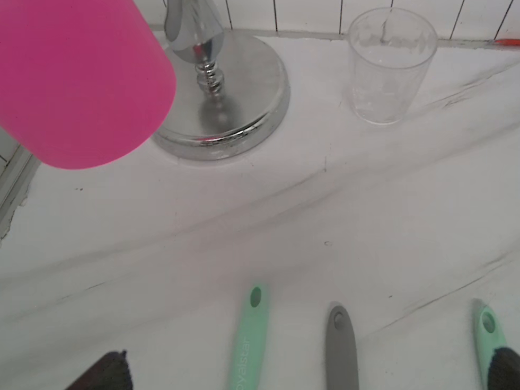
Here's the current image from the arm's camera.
The side-to-side move that centers the gripper on the mint handle @ (249, 340) is 3.5 cm left.
The mint handle @ (249, 340) sits 24.1 cm from the camera.
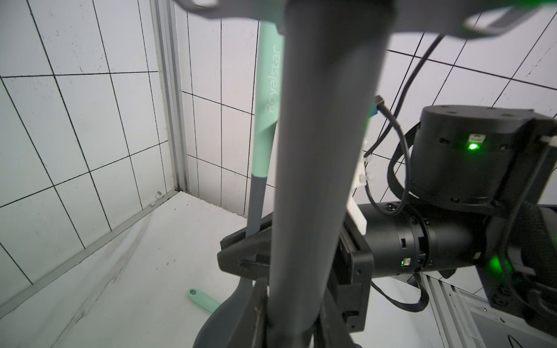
The side-to-side move that centers the gripper on the smooth mint handle @ (200, 297) is 15.7 cm left.
The smooth mint handle @ (200, 297) sits 34.8 cm from the camera.
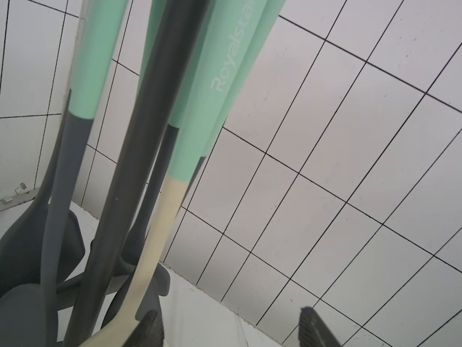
The side-to-side move that centers the gripper on the mint-green handle @ (101, 21) is 4.8 cm left.
The mint-green handle @ (101, 21) sits 9.5 cm from the camera.
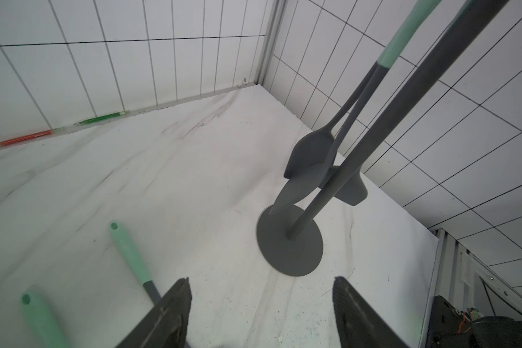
The side-to-side move that centers the gripper on the smooth mint handle @ (118, 232) is 21.2 cm left.
The smooth mint handle @ (118, 232) sits 29.5 cm from the camera.
